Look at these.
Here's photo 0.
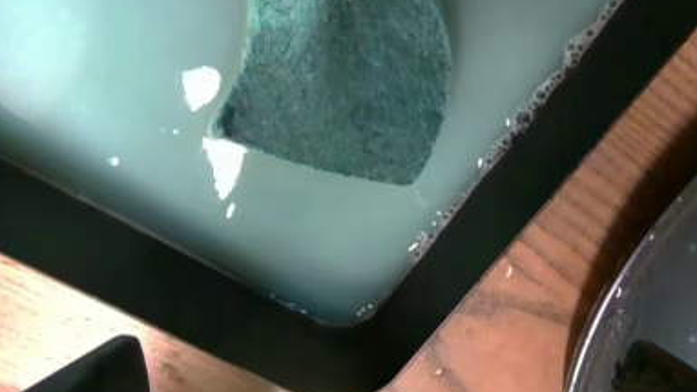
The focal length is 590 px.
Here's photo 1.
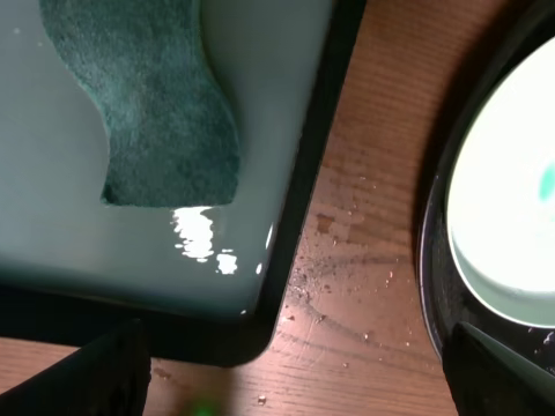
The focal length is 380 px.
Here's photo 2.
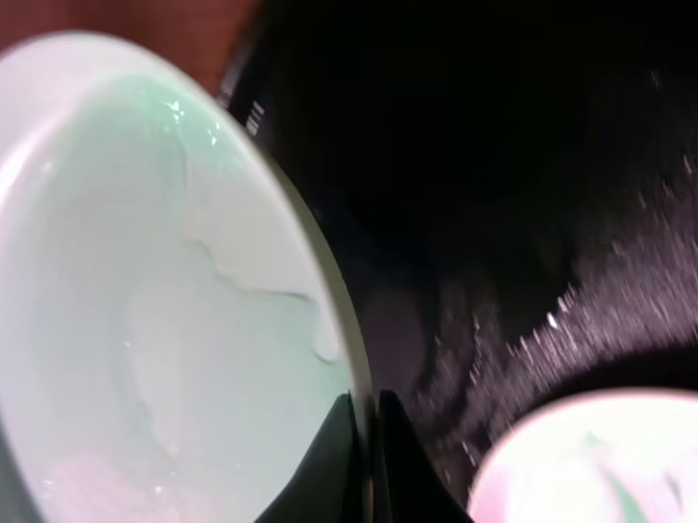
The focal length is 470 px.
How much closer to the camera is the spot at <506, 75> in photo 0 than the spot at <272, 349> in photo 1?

62 mm.

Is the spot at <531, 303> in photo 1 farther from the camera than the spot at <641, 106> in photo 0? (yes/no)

Yes.

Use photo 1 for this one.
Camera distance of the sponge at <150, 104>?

175 mm.

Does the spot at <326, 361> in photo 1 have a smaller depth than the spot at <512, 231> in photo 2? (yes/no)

No.

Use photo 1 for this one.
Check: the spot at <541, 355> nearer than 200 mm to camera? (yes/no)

No.

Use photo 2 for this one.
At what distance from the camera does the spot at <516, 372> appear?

194 mm.

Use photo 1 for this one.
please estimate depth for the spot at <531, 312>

237 mm.

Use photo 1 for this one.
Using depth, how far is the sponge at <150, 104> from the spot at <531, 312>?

262 mm.

